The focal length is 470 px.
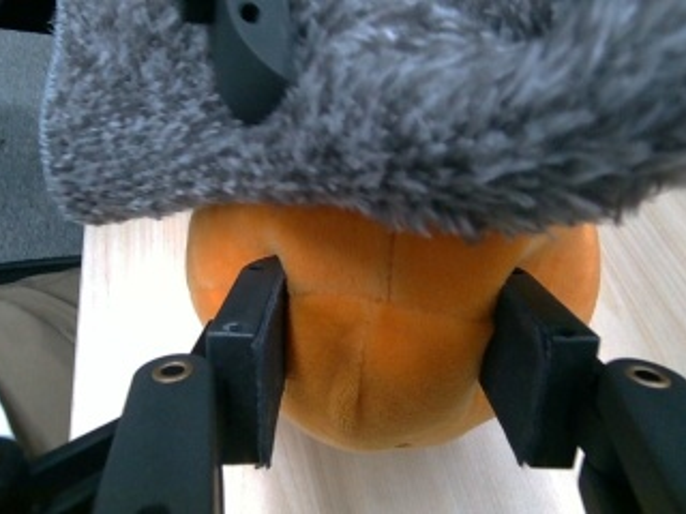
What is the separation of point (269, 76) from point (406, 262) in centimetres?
3.8

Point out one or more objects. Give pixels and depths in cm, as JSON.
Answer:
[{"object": "orange ball", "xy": [391, 322], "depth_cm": 8.6}, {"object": "grey cloth", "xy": [395, 106], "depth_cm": 6.7}]

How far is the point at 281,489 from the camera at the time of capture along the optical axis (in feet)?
0.579

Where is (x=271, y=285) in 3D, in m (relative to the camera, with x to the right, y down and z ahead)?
(-0.013, 0.005, 0.086)

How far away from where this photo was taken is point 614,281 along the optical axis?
25.5 centimetres

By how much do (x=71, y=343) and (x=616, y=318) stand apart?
306 millimetres

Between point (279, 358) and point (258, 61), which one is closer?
point (258, 61)

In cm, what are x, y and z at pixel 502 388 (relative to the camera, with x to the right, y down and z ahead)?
(2.9, 2.4, 8.5)

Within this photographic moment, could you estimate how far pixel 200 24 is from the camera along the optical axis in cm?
8.1

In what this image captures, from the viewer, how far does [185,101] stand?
88 millimetres

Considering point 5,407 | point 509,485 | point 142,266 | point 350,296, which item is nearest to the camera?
point 350,296

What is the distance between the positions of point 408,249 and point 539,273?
34 mm

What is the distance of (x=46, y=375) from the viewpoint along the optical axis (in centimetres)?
26.1

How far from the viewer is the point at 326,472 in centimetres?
18.2

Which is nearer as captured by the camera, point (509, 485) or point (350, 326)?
point (350, 326)

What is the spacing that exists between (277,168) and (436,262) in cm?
3.2

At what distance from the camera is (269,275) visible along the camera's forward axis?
0.089 meters

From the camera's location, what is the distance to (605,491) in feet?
0.221
